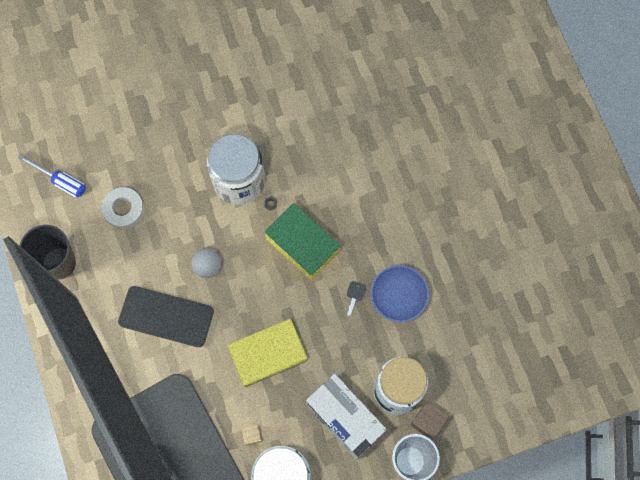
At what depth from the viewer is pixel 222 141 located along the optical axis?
58.63 inches

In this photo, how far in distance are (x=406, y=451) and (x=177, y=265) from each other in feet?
1.53

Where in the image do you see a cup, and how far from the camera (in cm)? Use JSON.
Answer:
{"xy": [415, 457], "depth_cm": 146.1}

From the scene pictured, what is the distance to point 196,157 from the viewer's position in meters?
1.60

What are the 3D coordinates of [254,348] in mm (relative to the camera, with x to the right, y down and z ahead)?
(-102, 168, 1484)

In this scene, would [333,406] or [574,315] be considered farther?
[574,315]

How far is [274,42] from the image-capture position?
1656 mm

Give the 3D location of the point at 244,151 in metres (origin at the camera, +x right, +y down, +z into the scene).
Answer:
(-0.117, -0.137, 1.485)

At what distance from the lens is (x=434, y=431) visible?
56.59 inches

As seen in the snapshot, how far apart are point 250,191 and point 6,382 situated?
95.0 cm

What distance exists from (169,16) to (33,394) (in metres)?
0.95

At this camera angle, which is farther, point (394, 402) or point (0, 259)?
point (0, 259)

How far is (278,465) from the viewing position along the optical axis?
1356mm

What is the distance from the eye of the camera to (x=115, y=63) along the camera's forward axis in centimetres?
164.5

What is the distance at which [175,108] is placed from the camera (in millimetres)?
1622

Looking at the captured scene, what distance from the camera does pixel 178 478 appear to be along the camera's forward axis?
144.6 cm

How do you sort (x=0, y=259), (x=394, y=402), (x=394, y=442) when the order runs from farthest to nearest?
1. (x=0, y=259)
2. (x=394, y=442)
3. (x=394, y=402)

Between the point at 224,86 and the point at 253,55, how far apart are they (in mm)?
76

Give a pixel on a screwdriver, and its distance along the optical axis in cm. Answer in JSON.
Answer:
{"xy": [59, 178], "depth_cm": 156.1}
